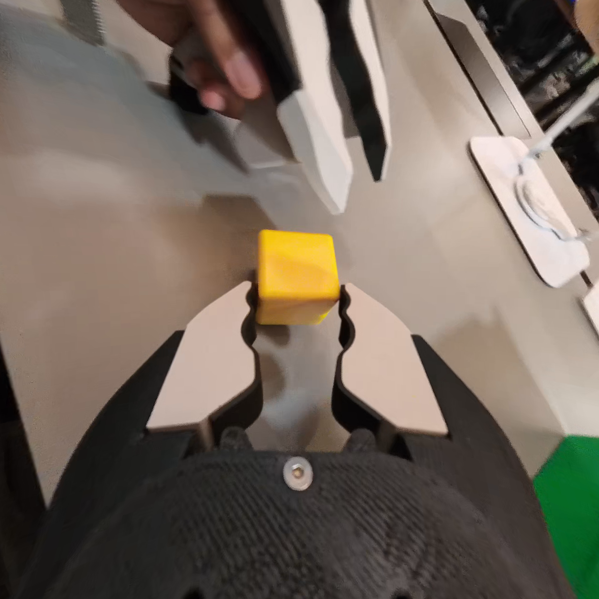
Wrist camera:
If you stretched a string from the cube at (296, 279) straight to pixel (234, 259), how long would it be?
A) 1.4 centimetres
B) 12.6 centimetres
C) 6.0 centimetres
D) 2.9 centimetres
C
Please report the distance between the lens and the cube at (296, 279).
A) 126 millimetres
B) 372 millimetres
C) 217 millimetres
A
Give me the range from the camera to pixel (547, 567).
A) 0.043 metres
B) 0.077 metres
A
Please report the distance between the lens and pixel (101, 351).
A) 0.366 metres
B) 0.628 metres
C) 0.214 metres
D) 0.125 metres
D
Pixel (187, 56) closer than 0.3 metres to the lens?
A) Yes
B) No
A
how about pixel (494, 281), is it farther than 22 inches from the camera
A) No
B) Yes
A
